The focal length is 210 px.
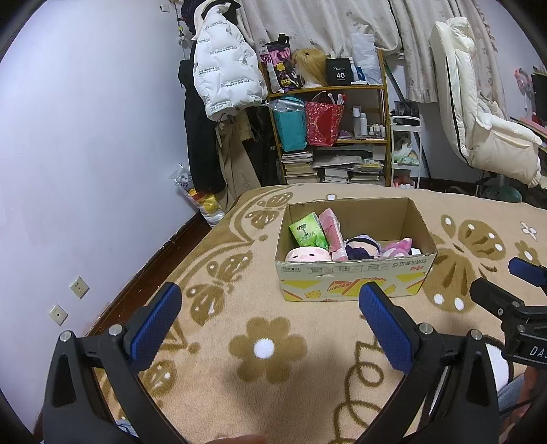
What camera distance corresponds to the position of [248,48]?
0.844 m

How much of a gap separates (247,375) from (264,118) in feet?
4.522

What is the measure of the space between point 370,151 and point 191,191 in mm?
1131

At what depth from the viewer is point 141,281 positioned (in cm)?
103.1

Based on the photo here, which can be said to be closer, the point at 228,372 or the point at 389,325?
the point at 389,325

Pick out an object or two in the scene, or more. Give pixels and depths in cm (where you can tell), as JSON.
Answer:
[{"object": "pink round plush", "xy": [307, 254], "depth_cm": 31.5}, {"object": "wooden shelf", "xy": [364, 87], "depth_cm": 89.2}, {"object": "lilac wall", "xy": [85, 153]}, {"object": "dark-haired doll", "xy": [362, 246], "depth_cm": 34.4}, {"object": "open cardboard box", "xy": [355, 279], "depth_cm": 28.5}, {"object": "pink pack", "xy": [333, 232], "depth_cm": 33.9}]

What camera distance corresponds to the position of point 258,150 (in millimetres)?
1309

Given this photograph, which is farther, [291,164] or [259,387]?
[291,164]

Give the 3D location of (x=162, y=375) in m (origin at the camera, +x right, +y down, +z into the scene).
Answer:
(-0.177, 0.252, 0.245)

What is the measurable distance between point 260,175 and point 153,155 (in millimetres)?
689

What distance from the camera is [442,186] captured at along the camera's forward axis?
1.180 metres

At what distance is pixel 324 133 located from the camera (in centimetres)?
105.6

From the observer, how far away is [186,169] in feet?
4.010

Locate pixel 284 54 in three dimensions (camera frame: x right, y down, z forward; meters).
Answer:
(0.082, -0.944, 0.903)

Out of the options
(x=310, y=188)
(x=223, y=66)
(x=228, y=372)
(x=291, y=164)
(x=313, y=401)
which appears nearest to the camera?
(x=313, y=401)

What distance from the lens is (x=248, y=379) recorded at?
0.242 metres

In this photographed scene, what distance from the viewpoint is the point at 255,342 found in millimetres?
296

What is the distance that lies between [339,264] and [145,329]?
9.65 inches
